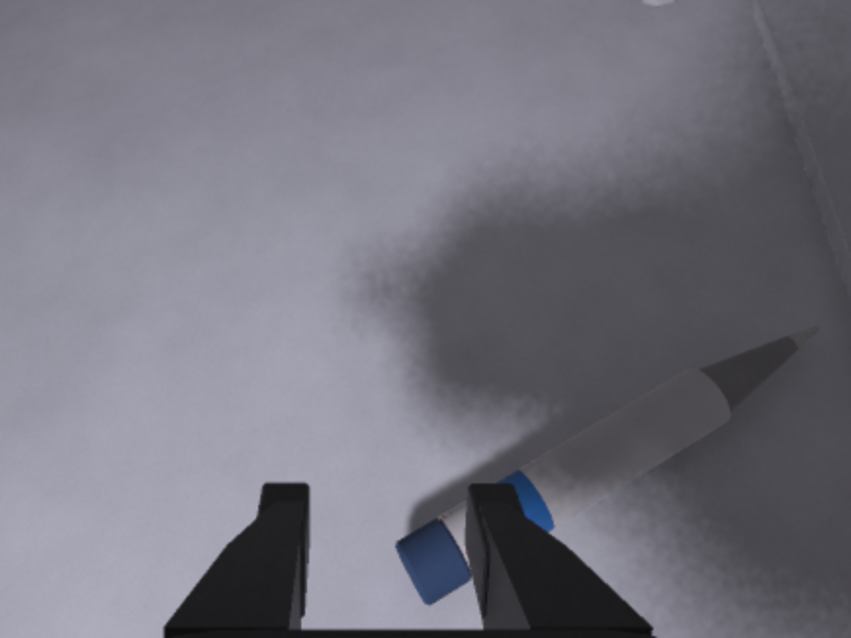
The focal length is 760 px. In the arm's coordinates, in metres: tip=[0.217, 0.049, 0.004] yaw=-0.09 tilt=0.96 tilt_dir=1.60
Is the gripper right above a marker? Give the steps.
Marker: at (601, 458)
Going straight down, the gripper lands at: (419, 606)
Error right in the picture ≈ 0.055 m
Error up in the picture ≈ 0.032 m
Picture right, in the arm's axes = (cos(yaw), sin(yaw)) = (cos(-0.09), sin(-0.09)) = (0.996, -0.090)
Picture up, in the arm's axes = (-sin(yaw), cos(yaw)) = (0.090, 0.996)
Move = error right × picture right + error up × picture up = 0.055 × (0.996, -0.090) + 0.032 × (0.090, 0.996) = (0.058, 0.027) m
Goal = tip + move = (0.217, 0.049) + (0.058, 0.027) = (0.275, 0.076) m
Length of the move = √(0.058² + 0.027²) = 0.064 m
Lined up (within 0.02 m)? 0.064 ≥ 0.02, so no
